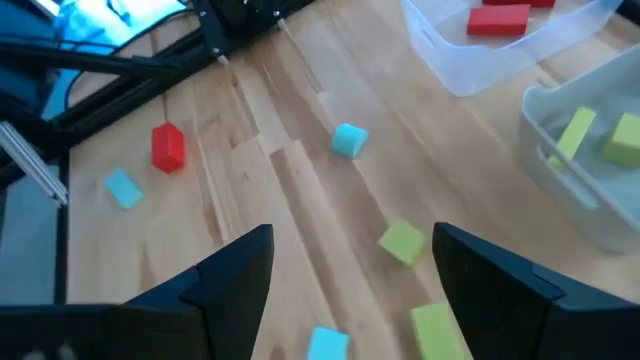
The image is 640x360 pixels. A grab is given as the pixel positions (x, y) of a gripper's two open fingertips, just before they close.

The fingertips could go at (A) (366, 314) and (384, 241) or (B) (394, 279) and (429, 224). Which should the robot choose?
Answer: B

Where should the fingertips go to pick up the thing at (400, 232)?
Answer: [[381, 230], [429, 263]]

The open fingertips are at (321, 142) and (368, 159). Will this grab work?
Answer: Yes

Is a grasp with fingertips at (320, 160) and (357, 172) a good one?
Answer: No

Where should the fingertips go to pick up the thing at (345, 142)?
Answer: [[330, 134], [369, 149]]

